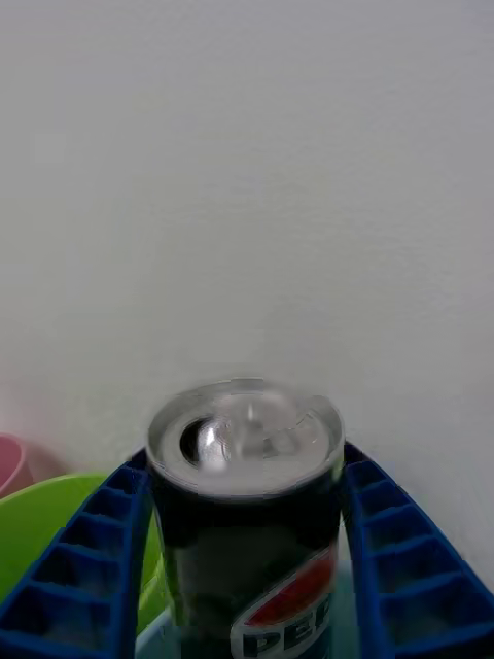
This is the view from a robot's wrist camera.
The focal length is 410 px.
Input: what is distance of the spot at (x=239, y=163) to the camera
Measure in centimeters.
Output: 20.1 centimeters
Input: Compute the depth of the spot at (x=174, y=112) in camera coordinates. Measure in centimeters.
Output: 21.0 centimeters
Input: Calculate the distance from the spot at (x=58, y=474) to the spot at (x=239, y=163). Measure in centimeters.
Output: 35.6 centimeters
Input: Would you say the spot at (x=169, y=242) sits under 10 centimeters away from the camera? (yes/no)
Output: no
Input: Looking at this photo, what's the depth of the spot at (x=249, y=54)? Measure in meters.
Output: 0.183 meters
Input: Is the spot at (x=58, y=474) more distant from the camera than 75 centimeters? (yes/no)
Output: no
